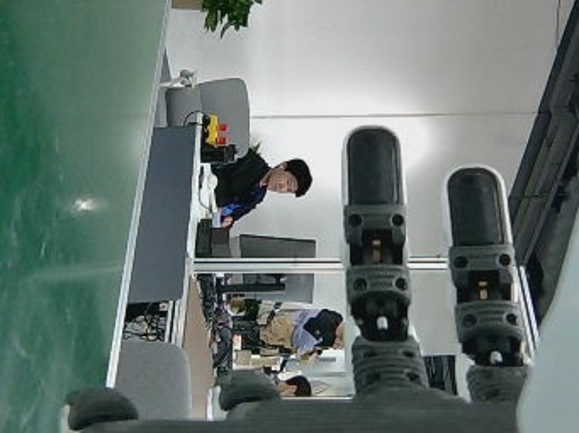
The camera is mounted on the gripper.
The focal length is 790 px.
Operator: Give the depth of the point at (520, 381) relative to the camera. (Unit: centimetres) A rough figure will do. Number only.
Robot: 19
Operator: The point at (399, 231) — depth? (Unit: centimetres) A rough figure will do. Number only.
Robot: 22
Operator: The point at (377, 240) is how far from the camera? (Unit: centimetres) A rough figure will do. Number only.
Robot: 22
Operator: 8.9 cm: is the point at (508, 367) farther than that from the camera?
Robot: yep
